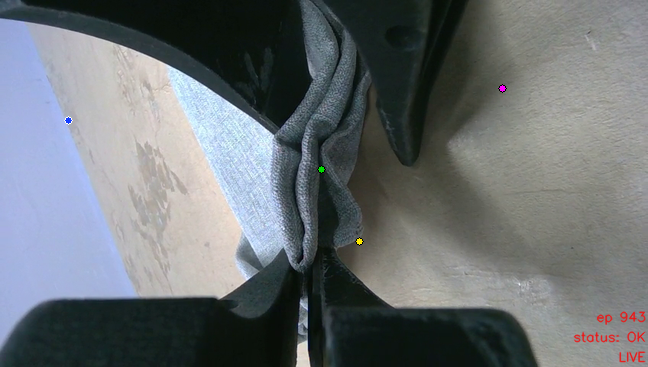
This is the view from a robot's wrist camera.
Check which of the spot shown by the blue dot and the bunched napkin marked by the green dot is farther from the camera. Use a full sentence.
Depth comparison of the spot shown by the blue dot and the bunched napkin marked by the green dot: the farther is the spot shown by the blue dot.

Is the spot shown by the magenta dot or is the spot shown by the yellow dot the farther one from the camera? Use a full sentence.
Of the spot shown by the magenta dot and the spot shown by the yellow dot, the one with the larger depth is the spot shown by the yellow dot.

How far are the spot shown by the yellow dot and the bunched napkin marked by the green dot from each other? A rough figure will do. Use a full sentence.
The distance of the spot shown by the yellow dot from the bunched napkin marked by the green dot is about 7 centimeters.

